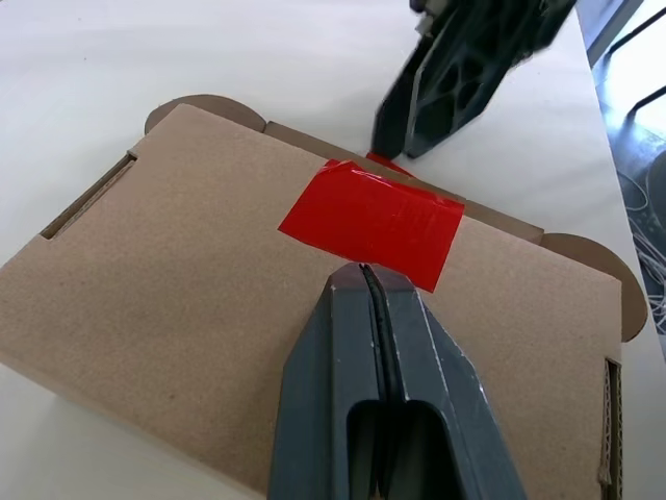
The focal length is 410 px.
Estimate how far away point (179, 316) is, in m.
0.093
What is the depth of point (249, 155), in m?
0.127
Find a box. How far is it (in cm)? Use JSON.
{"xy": [158, 306], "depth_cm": 9.4}
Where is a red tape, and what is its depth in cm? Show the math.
Pixel: (355, 214)
Opposite edges: (302, 192), (449, 249)
Size in pixels = sqrt((449 - 302)**2 + (249 - 192)**2) = 158 px
True size ~ 4.5 cm
Depth = focal length * true size / size in pixels = 410 * 4.5 / 158 = 11.7 cm
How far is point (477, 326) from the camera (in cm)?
10.1
